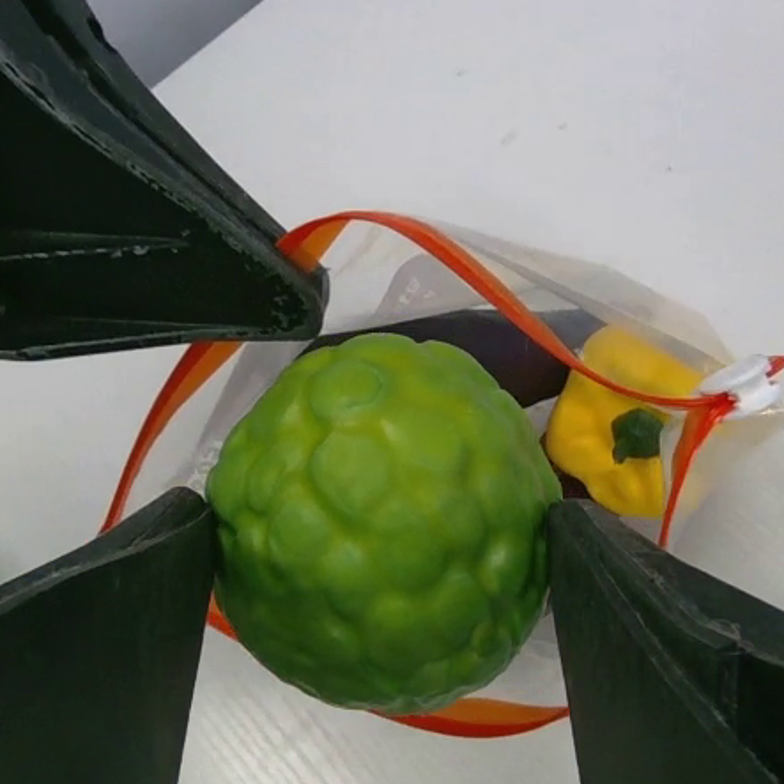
<question>Tell me if the bumpy green fruit is wider than 100 mm. Reply YES or NO.</question>
<answer>NO.</answer>
<question>Find the depth of the yellow pepper. Roughly is fine.</question>
<answer>That's 301 mm.</answer>
